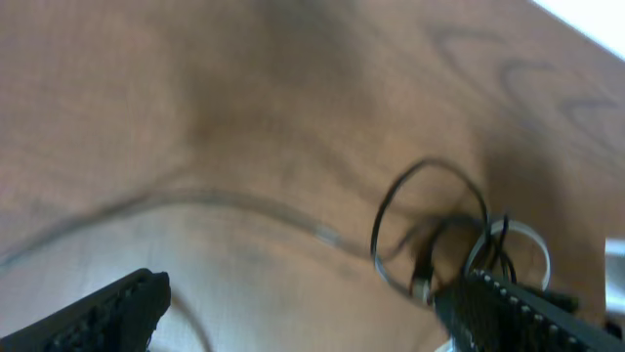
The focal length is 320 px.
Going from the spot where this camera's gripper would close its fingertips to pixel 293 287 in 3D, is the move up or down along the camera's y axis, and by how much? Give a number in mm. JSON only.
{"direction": "down", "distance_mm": 57}

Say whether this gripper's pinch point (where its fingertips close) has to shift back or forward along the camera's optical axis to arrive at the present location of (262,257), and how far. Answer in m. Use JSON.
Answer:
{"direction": "forward", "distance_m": 0.155}

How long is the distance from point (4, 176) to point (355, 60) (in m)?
0.27

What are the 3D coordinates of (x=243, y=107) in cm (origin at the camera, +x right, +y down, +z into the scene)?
(-5.6, -5.4, 24.9)

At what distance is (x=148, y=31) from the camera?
22.8 centimetres

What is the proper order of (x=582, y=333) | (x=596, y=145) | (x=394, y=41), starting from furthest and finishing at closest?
(x=596, y=145) > (x=394, y=41) > (x=582, y=333)

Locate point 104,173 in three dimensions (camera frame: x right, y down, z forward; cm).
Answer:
(-14.4, -0.2, 21.6)

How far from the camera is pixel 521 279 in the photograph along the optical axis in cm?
34.5

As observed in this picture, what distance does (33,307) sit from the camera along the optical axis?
0.656 ft

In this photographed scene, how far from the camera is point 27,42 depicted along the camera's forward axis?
204mm

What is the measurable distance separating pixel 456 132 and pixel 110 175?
0.31 m

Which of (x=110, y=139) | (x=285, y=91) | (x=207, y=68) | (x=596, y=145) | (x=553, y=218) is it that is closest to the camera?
(x=110, y=139)

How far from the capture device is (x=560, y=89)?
37.8cm

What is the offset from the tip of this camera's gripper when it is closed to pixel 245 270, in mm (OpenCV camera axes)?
(-53, 39, 150)

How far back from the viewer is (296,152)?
0.26m

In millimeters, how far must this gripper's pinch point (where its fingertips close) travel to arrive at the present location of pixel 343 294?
191

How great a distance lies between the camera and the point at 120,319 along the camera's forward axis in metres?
0.08

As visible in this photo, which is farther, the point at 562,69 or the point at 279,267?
the point at 562,69

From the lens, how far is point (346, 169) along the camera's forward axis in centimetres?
27.7

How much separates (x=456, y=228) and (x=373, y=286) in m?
0.11

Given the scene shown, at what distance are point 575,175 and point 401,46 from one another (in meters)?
0.28

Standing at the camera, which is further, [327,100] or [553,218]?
[553,218]

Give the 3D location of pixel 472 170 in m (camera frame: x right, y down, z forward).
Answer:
(0.162, -0.006, 0.326)

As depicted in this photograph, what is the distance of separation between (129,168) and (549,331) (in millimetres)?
240

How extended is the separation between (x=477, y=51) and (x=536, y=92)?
0.10 m

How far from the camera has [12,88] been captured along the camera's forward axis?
200mm

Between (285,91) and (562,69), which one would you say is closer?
(285,91)
